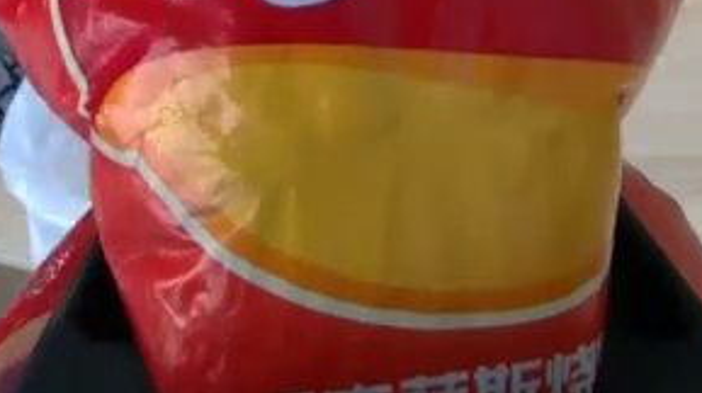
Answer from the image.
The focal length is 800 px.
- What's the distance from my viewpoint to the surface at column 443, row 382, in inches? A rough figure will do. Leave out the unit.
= 3
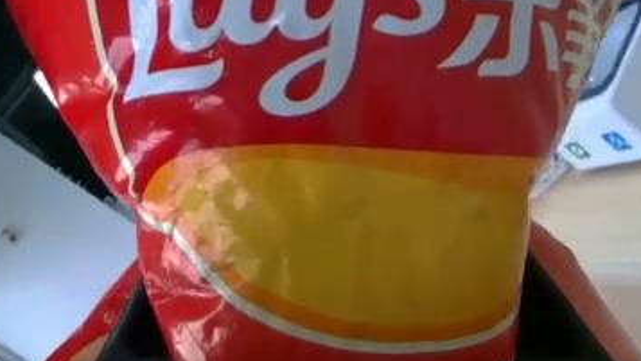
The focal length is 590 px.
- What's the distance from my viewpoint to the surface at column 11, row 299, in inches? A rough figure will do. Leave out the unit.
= 118
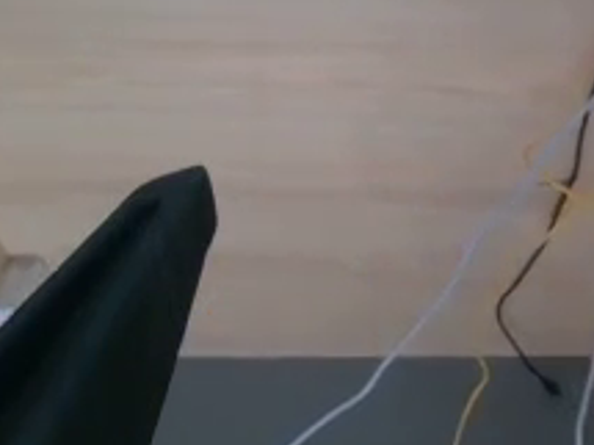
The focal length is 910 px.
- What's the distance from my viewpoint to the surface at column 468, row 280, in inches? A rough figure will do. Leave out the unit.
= 44
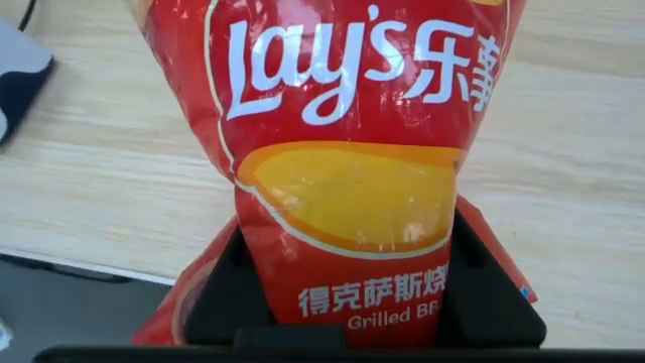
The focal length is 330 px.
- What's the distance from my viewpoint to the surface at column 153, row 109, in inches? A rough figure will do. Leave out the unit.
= 12
